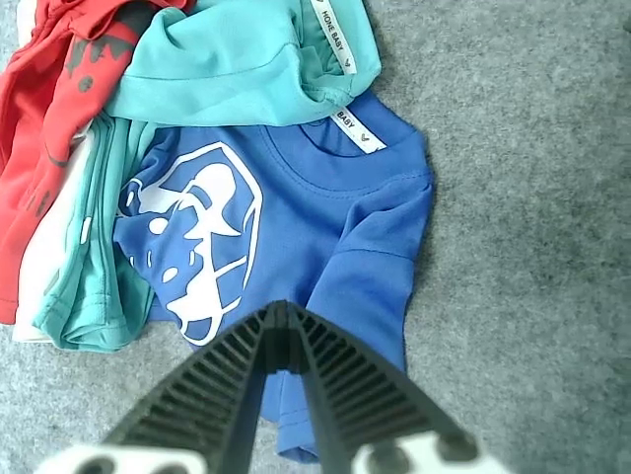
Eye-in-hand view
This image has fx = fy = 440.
| lens-to-teal shirt at 217,59 distance | 10.1 in. |
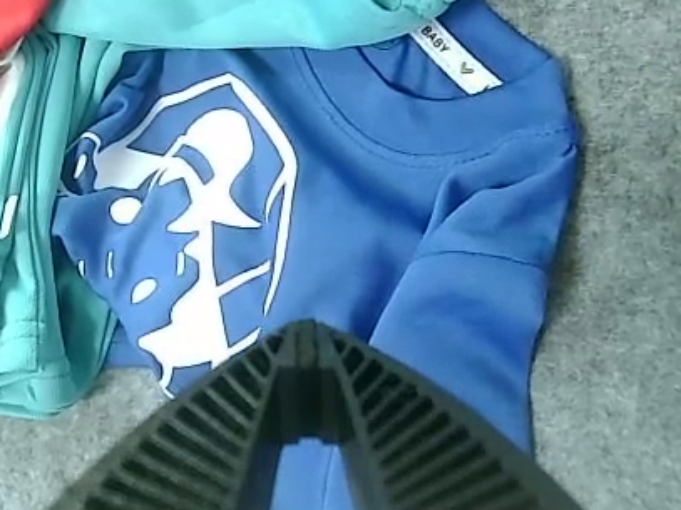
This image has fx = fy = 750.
| lens-to-blue shirt at 474,204 distance | 9.2 in. |
